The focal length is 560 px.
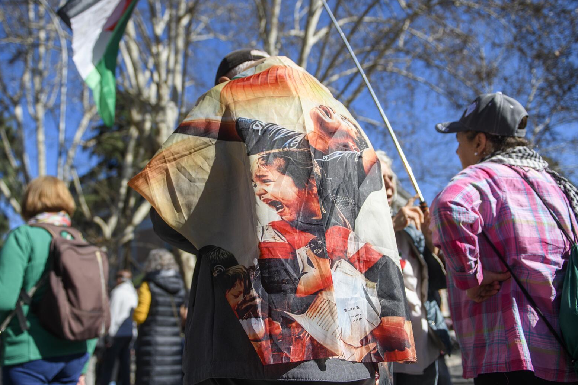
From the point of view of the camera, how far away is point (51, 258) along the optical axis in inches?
127

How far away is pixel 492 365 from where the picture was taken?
85.3 inches

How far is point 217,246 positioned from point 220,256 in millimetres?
34

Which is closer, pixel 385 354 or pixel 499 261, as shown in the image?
pixel 385 354

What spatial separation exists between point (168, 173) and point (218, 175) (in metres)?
0.16

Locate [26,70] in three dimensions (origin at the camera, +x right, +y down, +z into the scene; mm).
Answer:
(-6384, -2961, 13500)

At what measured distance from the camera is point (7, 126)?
23.6 m

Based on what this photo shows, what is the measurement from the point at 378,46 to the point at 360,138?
32.5 feet

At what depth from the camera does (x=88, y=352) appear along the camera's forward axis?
11.1 ft

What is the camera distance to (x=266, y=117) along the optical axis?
1742 mm

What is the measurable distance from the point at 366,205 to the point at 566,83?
25.3 feet

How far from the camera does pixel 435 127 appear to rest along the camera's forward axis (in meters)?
3.02

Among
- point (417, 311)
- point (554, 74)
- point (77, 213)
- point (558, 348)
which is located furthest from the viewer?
point (77, 213)

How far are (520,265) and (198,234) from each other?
49.6 inches

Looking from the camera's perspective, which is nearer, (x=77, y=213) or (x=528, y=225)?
(x=528, y=225)

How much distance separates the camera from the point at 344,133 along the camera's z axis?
1831mm

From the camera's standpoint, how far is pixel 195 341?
1749mm

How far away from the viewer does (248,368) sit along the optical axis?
1.61 metres

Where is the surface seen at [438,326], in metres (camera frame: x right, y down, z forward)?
(0.78, 0.70, 2.98)

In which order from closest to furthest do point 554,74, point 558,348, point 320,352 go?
point 320,352 → point 558,348 → point 554,74

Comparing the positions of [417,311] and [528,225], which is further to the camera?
[417,311]

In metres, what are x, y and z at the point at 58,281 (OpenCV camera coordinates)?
(-1.30, 0.50, 3.16)

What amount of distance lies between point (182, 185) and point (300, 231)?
17.2 inches
